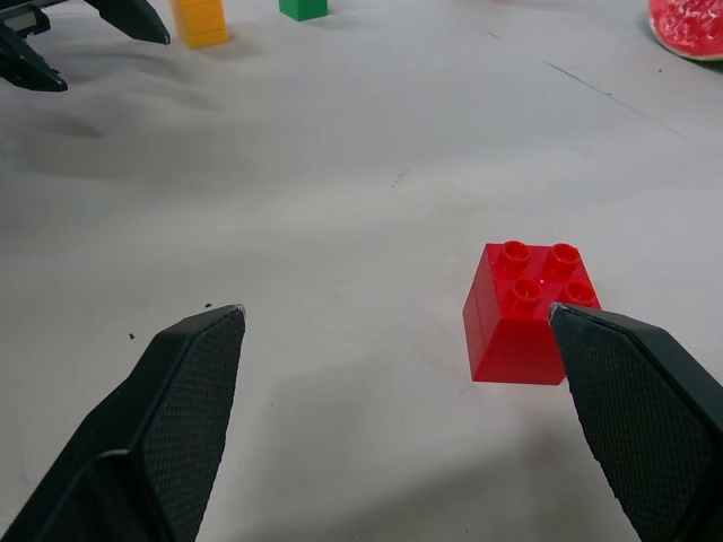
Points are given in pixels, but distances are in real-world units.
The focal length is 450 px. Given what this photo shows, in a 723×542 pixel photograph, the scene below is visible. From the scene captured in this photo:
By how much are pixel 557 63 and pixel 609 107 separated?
70 millimetres

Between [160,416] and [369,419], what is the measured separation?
0.078 meters

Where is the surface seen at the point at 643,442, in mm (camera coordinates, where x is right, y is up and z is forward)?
(45, -27, 70)

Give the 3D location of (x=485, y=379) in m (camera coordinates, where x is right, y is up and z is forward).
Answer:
(0.040, -0.034, 0.138)

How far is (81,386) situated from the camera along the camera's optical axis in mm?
135

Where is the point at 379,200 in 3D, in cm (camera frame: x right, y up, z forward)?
(1.0, 3.2, 20.3)

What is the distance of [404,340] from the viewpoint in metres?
0.149

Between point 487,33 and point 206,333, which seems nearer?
point 206,333

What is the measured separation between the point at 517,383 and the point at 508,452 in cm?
2.5

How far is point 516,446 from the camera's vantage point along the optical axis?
0.122 meters

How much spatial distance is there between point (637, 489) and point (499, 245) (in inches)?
3.33

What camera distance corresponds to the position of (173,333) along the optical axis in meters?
0.076

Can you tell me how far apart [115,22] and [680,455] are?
1.061 ft

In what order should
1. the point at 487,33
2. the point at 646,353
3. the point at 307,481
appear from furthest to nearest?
the point at 487,33
the point at 307,481
the point at 646,353

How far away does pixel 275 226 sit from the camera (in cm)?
18.8

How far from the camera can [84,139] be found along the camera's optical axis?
0.233m

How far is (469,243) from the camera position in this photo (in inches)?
7.21

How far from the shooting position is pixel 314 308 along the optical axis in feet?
0.515

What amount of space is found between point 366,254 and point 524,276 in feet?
0.213

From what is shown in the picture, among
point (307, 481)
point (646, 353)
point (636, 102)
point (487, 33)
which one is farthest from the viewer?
point (487, 33)

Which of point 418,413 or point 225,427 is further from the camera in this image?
point 418,413

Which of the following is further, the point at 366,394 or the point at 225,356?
the point at 366,394

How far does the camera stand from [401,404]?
132 mm
